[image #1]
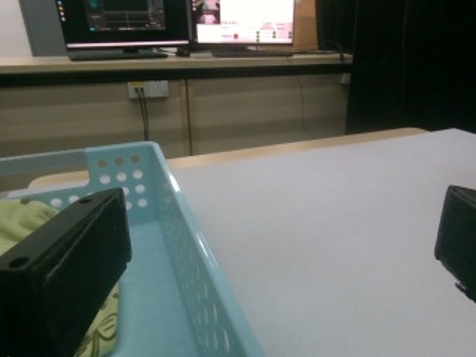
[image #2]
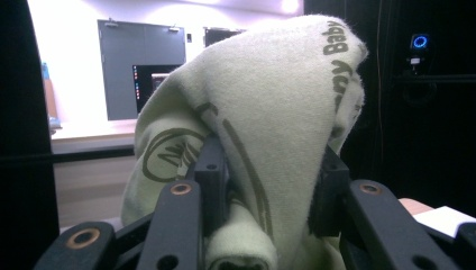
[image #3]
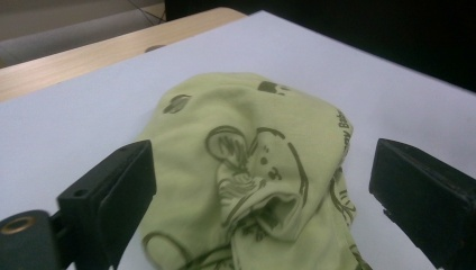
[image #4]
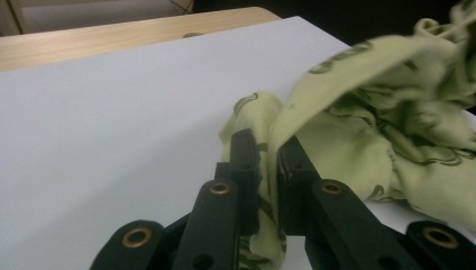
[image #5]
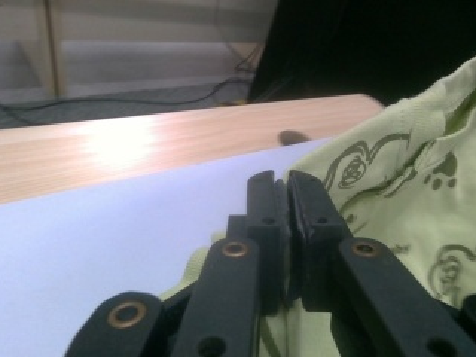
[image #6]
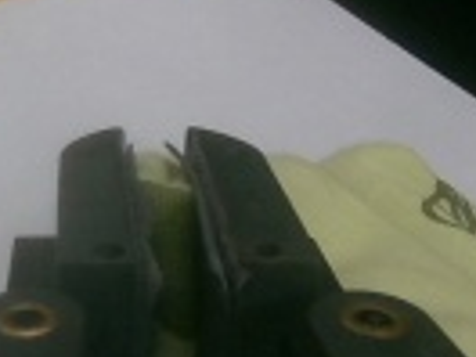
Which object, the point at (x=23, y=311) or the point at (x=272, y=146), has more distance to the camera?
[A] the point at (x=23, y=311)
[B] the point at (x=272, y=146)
[B] the point at (x=272, y=146)

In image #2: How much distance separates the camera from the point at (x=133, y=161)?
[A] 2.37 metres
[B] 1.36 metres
[B] 1.36 metres

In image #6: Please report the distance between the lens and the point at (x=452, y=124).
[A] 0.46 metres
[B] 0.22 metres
[A] 0.46 metres

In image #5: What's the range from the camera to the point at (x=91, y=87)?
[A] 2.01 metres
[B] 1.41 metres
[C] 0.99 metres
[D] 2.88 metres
[B] 1.41 metres

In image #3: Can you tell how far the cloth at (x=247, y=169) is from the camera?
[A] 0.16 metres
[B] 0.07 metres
[A] 0.16 metres

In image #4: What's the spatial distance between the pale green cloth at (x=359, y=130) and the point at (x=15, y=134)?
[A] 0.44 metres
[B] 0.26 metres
[B] 0.26 metres

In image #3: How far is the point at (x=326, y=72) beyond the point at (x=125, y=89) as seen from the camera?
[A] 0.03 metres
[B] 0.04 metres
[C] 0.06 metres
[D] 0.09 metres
[D] 0.09 metres

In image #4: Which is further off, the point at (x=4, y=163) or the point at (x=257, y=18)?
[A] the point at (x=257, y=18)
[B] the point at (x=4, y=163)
[A] the point at (x=257, y=18)

